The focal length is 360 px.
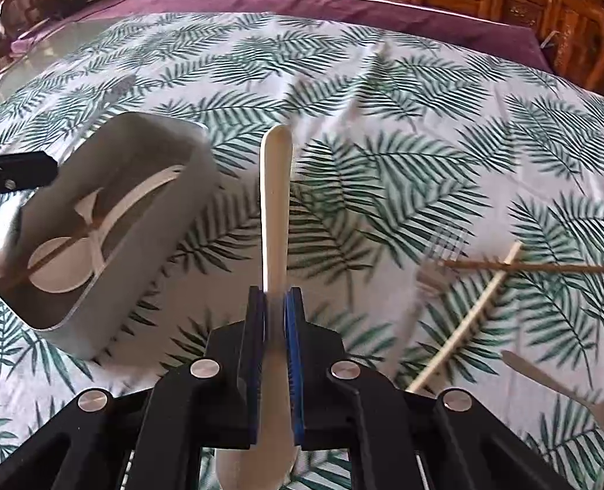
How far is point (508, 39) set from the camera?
771mm

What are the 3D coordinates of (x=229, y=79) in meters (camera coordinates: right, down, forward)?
(-0.092, -0.215, 0.426)

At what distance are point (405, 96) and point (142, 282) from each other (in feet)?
1.15

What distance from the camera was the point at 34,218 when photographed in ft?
0.80

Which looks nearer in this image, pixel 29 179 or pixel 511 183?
pixel 29 179

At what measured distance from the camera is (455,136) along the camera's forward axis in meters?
0.35

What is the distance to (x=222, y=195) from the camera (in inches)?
12.00

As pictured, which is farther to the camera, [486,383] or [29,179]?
[486,383]

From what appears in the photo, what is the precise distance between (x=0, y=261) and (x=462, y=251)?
1.184ft

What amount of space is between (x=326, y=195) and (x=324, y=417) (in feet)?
0.80

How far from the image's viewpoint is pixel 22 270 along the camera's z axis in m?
0.22

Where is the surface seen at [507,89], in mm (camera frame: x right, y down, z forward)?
(294, -208, 412)

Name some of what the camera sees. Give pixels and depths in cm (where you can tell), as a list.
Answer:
- cream plastic spoon (276, 215): 13.5 cm
- metal fork (435, 266): 25.9 cm
- box (159, 226): 24.4 cm
- metal spoon (580, 400)

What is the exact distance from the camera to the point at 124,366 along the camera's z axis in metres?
0.22

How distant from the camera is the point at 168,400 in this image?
0.07m

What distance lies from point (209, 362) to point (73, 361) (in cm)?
20.3

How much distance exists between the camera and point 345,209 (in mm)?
294
